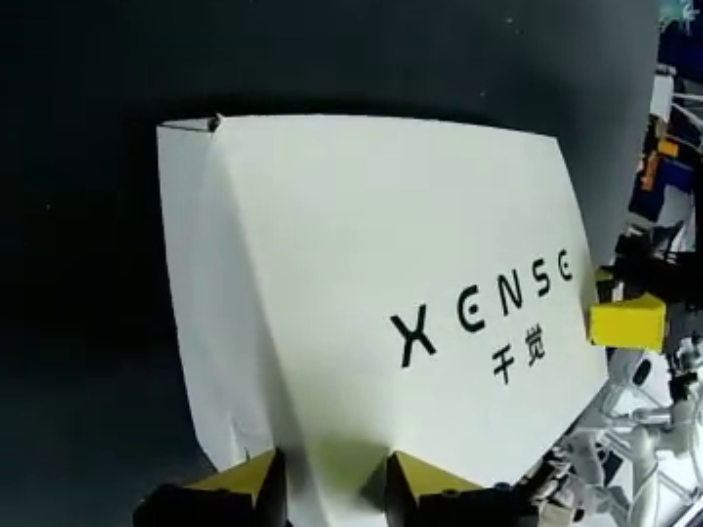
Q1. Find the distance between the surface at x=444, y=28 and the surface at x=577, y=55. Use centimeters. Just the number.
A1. 17.3

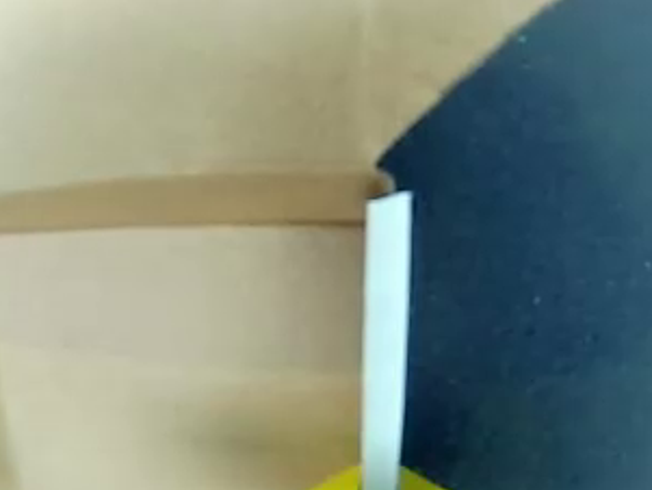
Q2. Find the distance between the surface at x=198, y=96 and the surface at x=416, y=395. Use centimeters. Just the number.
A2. 9.6

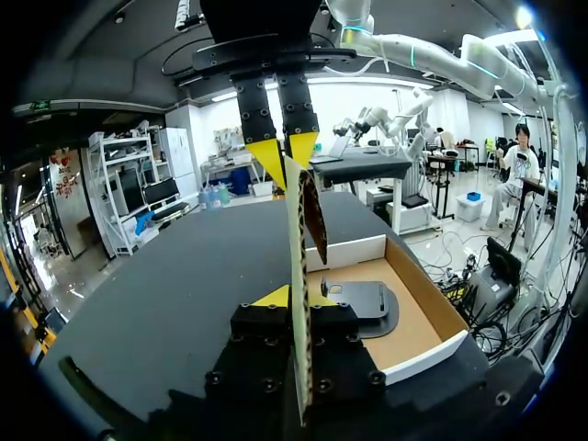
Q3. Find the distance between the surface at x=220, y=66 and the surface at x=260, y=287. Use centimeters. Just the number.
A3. 26.5

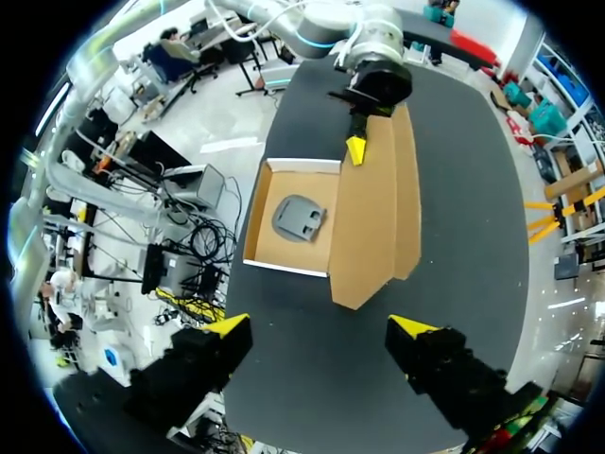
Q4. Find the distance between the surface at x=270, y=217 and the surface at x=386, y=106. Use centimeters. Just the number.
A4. 28.2

